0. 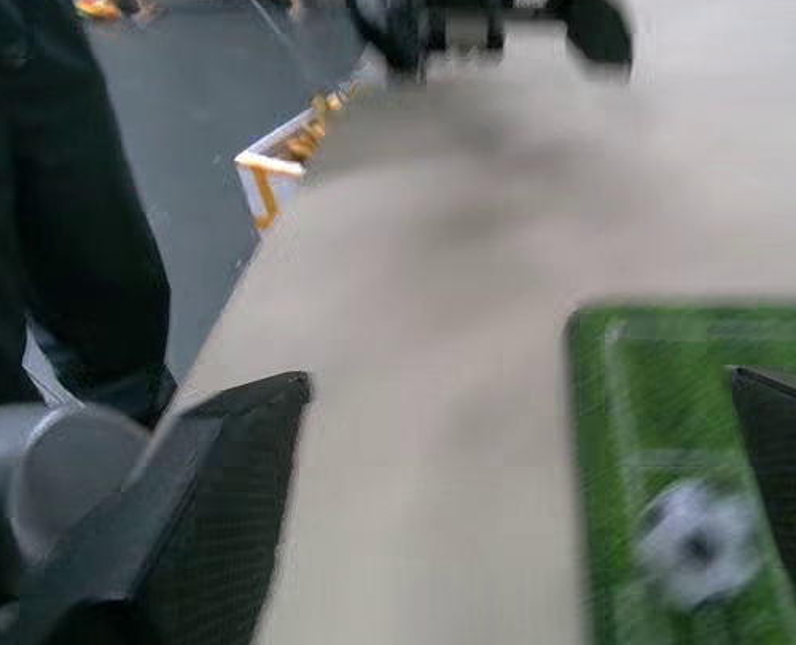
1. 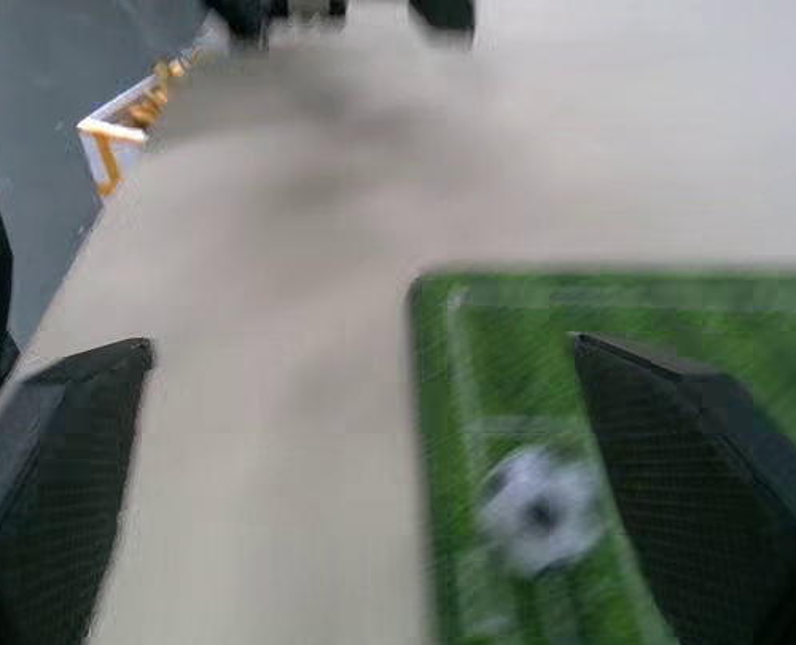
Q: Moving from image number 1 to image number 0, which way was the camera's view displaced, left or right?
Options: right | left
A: left
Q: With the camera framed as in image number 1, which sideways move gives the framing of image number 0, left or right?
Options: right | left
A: left
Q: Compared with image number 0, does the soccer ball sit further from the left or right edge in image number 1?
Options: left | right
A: right
